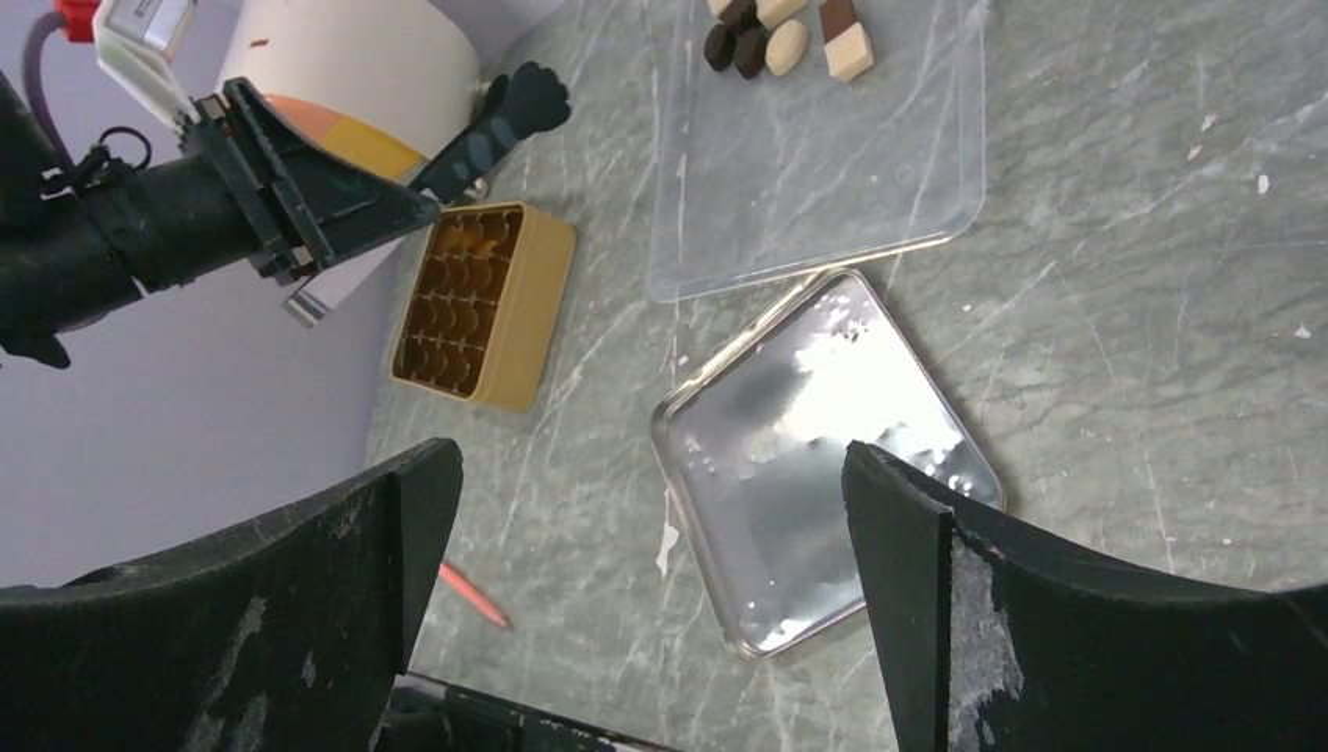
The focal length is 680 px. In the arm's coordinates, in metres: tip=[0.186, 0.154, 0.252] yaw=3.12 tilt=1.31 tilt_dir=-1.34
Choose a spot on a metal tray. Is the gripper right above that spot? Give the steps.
Metal tray: pixel (818, 383)
Spot straight below the gripper: (1024, 537)
Error right in the picture ≈ -0.102 m
Error up in the picture ≈ 0.099 m
Picture right, in the arm's axes = (cos(yaw), sin(yaw)) = (cos(3.12), sin(3.12)) = (-1.000, 0.022)
Picture up, in the arm's axes = (-sin(yaw), cos(yaw)) = (-0.022, -1.000)
Move = error right * picture right + error up * picture up = -0.102 * (-1.000, 0.022) + 0.099 * (-0.022, -1.000) = (0.100, -0.101) m
Goal = tip + move = (0.186, 0.154) + (0.100, -0.101) = (0.286, 0.053) m
Distance to move = sqrt(0.100^2 + (-0.101)^2) = 0.142 m
Lined up (within 0.02 m)? 0.142 >= 0.02, so no
